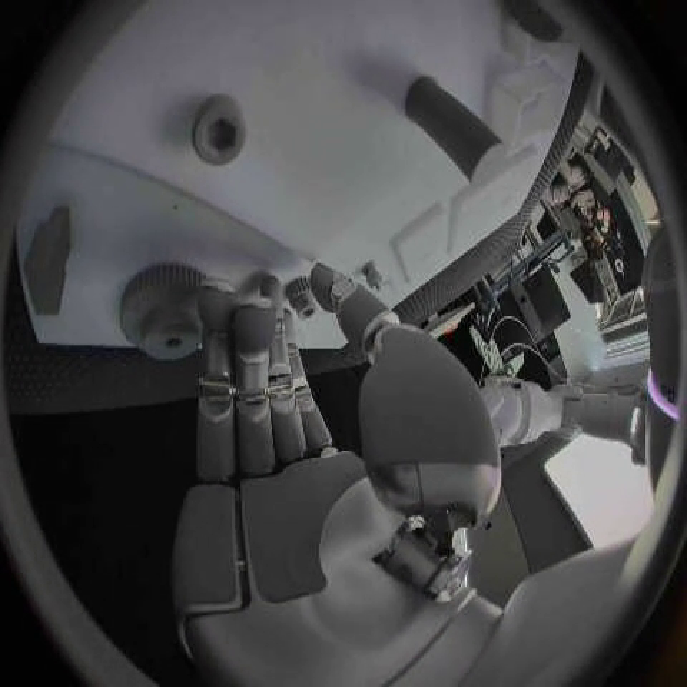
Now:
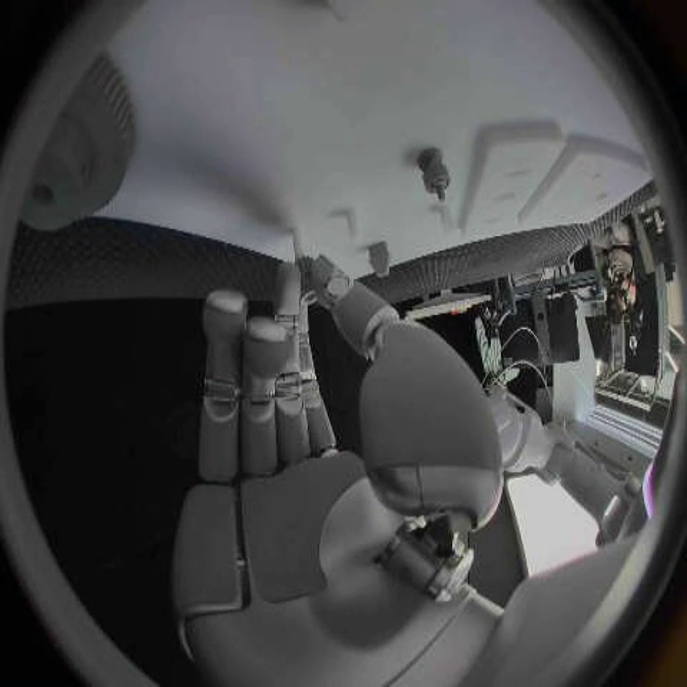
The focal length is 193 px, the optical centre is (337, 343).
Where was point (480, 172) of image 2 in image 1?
[401, 256]
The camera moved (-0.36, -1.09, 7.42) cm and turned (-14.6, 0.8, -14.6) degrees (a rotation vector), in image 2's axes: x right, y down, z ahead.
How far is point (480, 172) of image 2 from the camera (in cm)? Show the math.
In image 1: (401, 256)
Lens distortion: too large to triangulate
Depth ≈ 7.4 cm
